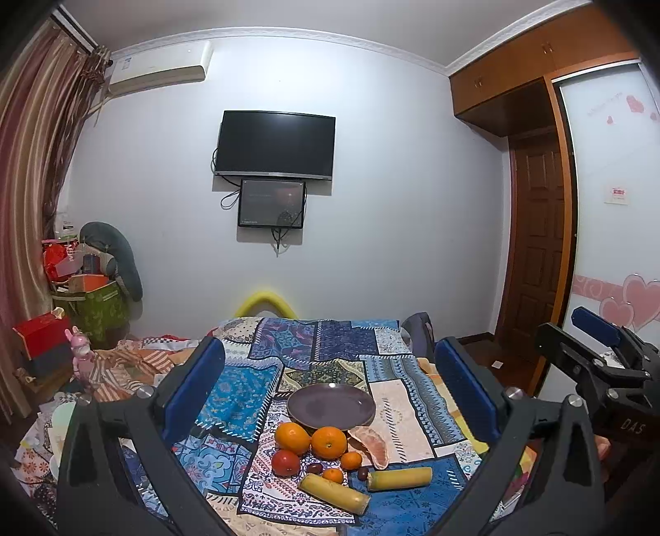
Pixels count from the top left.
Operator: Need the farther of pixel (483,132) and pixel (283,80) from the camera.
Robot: pixel (483,132)
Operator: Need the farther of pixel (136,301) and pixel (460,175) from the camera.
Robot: pixel (460,175)
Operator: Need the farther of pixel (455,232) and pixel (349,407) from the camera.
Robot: pixel (455,232)
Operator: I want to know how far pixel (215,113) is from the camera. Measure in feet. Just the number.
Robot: 4.3
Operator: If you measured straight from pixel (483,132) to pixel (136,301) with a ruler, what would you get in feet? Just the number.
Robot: 10.3
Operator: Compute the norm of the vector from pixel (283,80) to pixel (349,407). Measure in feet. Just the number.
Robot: 6.1
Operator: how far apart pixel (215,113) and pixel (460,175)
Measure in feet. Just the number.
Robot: 6.2
